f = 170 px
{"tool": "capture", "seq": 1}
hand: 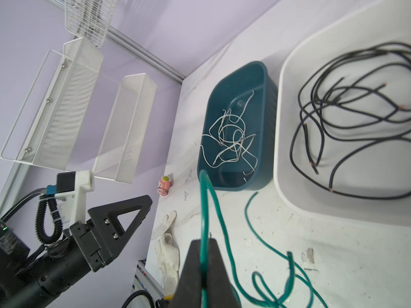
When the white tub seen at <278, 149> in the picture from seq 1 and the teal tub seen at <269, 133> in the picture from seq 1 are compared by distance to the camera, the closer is the white tub.
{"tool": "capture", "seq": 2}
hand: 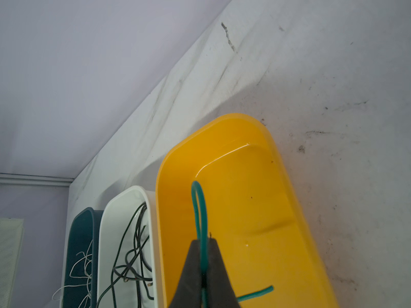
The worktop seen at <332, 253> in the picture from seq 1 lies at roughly 23 cm from the camera.
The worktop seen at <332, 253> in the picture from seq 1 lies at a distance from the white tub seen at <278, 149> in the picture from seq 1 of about 14 cm.
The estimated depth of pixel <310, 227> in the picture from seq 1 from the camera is 25 cm.
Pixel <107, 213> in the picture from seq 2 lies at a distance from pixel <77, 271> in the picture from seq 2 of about 22 cm.
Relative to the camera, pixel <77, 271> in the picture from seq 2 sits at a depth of 41 cm.
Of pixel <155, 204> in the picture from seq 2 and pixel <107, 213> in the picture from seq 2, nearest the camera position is pixel <155, 204> in the picture from seq 2.
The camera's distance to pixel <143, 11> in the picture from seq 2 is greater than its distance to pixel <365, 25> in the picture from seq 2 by 13 cm.
